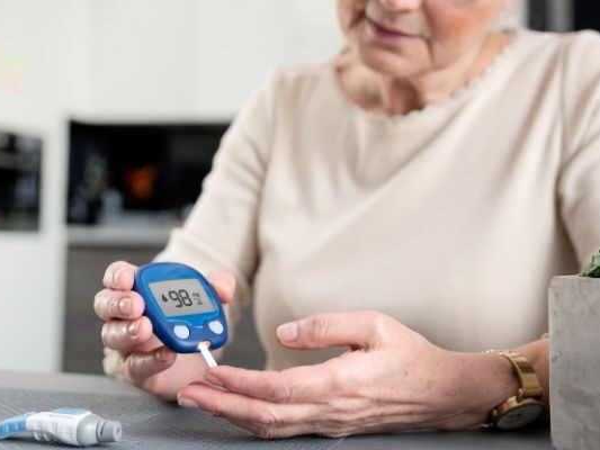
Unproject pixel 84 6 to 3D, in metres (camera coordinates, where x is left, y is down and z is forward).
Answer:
(0.95, -0.96, 4.09)

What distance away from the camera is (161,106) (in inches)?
159

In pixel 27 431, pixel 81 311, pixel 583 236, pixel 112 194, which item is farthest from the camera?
pixel 112 194

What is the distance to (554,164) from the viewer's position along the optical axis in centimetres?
114

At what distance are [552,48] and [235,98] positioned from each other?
2.80 metres

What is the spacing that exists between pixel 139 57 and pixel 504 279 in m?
3.15

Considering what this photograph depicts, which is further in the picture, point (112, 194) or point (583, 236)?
point (112, 194)

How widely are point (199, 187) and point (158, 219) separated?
0.88ft

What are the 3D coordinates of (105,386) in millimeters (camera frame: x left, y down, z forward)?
(206, 171, 984)

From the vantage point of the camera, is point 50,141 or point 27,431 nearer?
point 27,431

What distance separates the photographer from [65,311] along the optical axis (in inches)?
138

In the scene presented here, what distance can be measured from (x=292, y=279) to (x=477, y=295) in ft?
0.80

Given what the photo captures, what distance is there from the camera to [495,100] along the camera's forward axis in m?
1.23

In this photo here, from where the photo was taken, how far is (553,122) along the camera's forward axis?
1159 millimetres

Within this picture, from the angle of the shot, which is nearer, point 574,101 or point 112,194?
point 574,101

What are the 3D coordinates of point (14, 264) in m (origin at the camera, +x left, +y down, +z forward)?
(1.16, 0.16, 3.76)

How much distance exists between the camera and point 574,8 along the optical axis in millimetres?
2585

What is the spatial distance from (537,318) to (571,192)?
16cm

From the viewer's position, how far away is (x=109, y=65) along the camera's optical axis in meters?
4.08

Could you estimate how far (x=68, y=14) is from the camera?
13.3ft

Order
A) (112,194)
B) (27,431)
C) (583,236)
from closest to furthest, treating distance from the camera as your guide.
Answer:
(27,431)
(583,236)
(112,194)

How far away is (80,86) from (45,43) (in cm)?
26

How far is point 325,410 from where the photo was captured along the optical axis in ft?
2.36
